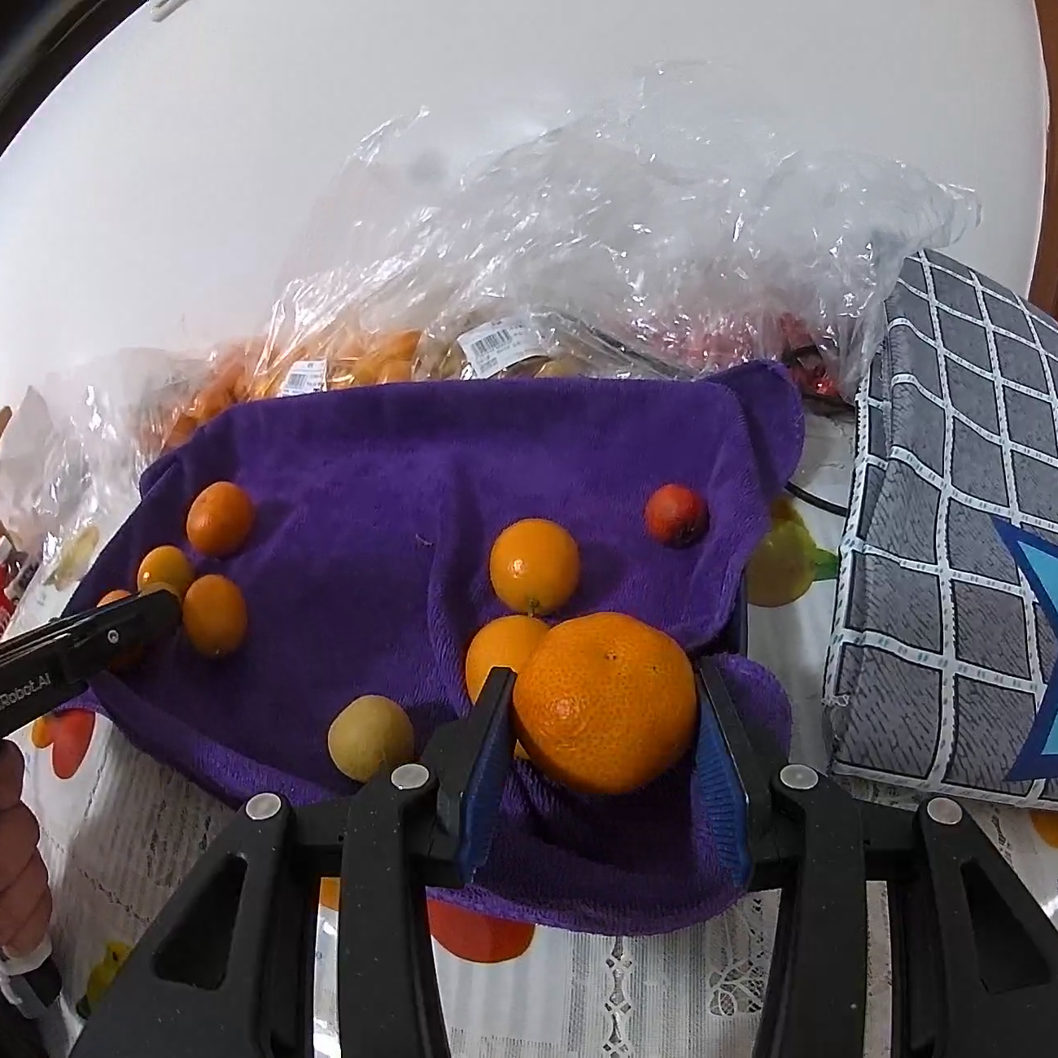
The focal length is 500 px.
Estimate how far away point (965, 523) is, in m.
0.17
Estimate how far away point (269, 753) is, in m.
0.14
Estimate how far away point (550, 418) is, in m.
0.23
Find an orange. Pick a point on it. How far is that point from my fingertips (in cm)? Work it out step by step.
Where the fingertips would meet: pixel (607, 690), depth ≈ 12.9 cm
Orange: pixel (605, 706), depth ≈ 9.5 cm
Ahead = object depth - fingertip depth = 9.5 - 12.9 = -3.4 cm
Right of the fingertips ≈ -0.1 cm
Down from the fingertips ≈ -0.6 cm
Total distance = √(ahead² + right² + down²) = √((-3.4)² + (-0.1)² + (-0.6)²) = 3.5 cm
